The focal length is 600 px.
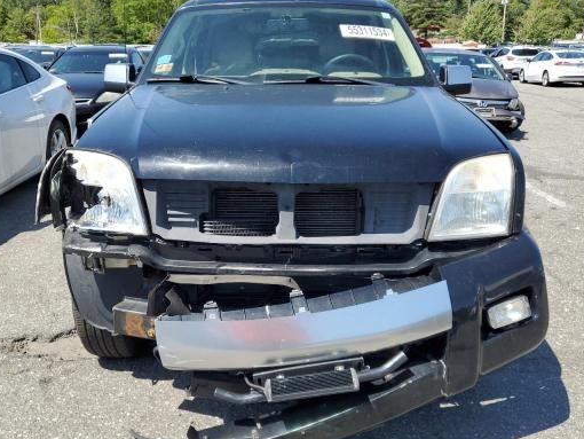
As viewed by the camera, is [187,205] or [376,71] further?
[376,71]

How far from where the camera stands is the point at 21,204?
235 inches

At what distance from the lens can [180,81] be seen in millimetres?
3269

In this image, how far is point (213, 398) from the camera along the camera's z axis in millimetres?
2170

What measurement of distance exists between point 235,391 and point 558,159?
7959mm

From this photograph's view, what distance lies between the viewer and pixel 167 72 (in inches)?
135

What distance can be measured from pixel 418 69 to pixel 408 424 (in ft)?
6.35

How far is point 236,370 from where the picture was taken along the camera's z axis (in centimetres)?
201

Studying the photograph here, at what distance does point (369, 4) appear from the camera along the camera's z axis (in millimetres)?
3878

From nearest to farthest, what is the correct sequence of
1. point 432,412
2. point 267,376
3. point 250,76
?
point 267,376, point 432,412, point 250,76

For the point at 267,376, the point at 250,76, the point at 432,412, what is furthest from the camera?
the point at 250,76

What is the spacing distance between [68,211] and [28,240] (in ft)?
9.33

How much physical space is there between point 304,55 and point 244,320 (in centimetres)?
200

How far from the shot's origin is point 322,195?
7.31 feet

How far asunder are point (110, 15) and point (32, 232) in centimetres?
766

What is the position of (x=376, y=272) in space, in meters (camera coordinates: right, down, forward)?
(0.30, 0.19, 2.14)

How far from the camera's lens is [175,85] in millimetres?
3200

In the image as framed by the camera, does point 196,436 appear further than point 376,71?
No

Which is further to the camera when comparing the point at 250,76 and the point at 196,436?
the point at 250,76

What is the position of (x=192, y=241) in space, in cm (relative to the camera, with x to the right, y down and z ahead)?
(-36, 8, 219)

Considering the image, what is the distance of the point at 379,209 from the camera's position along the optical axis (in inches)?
88.4

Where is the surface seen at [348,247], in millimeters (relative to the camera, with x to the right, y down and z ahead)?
(205, 100, 2203)

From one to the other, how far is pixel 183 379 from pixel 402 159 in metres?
1.51
